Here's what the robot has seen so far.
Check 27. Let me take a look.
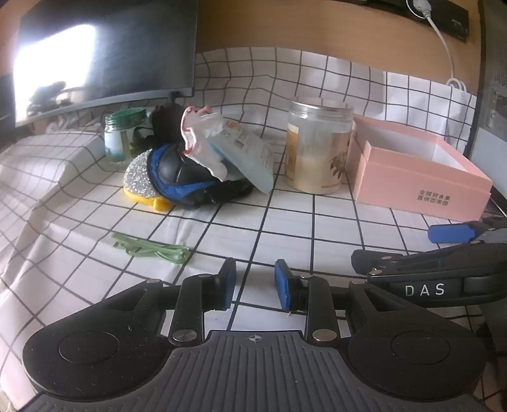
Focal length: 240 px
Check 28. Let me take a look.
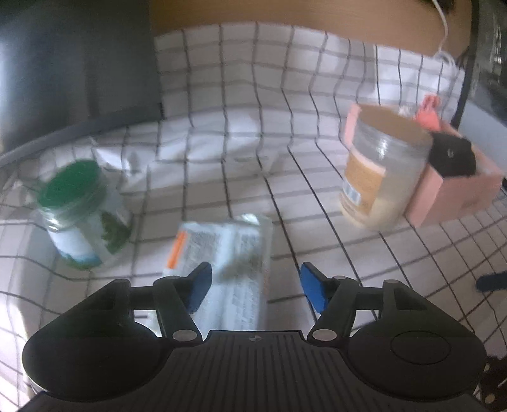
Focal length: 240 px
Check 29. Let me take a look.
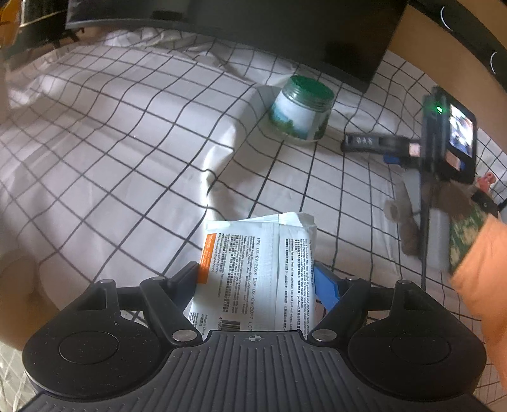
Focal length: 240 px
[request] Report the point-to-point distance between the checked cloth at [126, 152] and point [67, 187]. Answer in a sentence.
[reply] In the real scene, the checked cloth at [126, 152] and point [67, 187] are separated by 78 mm, point to point.
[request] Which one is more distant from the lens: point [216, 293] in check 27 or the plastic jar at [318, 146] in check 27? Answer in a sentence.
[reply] Of the pair point [216, 293] in check 27 and the plastic jar at [318, 146] in check 27, the one farther out is the plastic jar at [318, 146] in check 27.
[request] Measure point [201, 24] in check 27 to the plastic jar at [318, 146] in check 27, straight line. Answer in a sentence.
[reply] The Euclidean distance from point [201, 24] in check 27 to the plastic jar at [318, 146] in check 27 measures 403 mm.
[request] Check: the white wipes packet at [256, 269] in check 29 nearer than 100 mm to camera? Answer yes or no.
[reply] No
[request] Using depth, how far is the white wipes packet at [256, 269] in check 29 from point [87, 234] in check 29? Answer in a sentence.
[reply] A straight line from the white wipes packet at [256, 269] in check 29 to point [87, 234] in check 29 would be 152 mm long.
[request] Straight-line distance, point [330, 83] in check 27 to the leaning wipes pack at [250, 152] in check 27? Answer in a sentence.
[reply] The distance separating point [330, 83] in check 27 and the leaning wipes pack at [250, 152] in check 27 is roughly 242 mm.
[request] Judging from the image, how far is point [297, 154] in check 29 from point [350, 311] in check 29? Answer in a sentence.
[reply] Between point [297, 154] in check 29 and point [350, 311] in check 29, the distance is 258 mm.
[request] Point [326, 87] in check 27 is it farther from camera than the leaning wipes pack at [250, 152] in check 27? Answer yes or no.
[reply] Yes
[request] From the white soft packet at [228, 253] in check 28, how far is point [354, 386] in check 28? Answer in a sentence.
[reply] The real-world distance between the white soft packet at [228, 253] in check 28 and point [354, 386] in check 28 is approximately 151 mm.
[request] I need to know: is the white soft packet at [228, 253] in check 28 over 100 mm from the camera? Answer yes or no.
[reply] Yes
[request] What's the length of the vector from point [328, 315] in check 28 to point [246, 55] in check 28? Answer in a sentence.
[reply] Going straight from point [328, 315] in check 28 to point [246, 55] in check 28 covers 327 mm.
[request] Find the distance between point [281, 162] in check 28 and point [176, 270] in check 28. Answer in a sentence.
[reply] Measured in 3D, the distance from point [281, 162] in check 28 to point [176, 270] in check 28 is 192 mm.
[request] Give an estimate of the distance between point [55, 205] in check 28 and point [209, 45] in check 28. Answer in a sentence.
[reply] The estimated distance from point [209, 45] in check 28 to point [55, 205] in check 28 is 262 mm.
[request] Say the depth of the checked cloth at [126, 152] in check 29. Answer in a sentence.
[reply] Along the camera's viewing axis, the checked cloth at [126, 152] in check 29 is 234 mm out.
